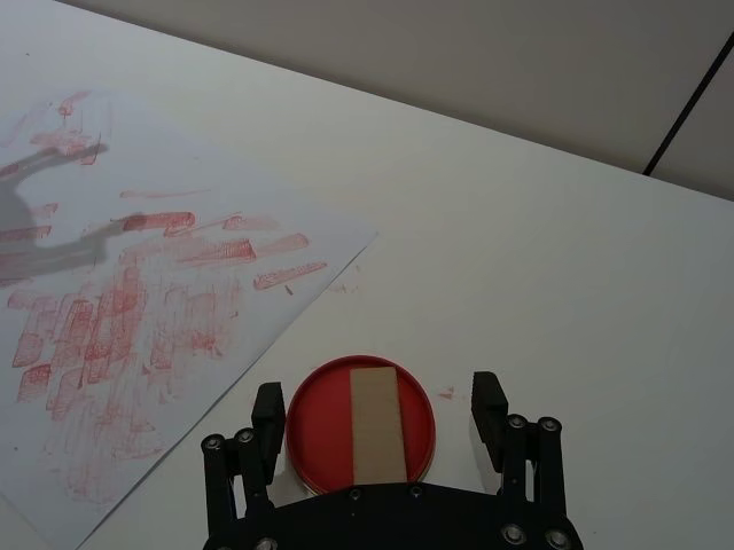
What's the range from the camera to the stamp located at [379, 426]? About 18.5 centimeters
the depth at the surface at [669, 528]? About 18.3 centimeters
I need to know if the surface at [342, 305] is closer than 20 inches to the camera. Yes
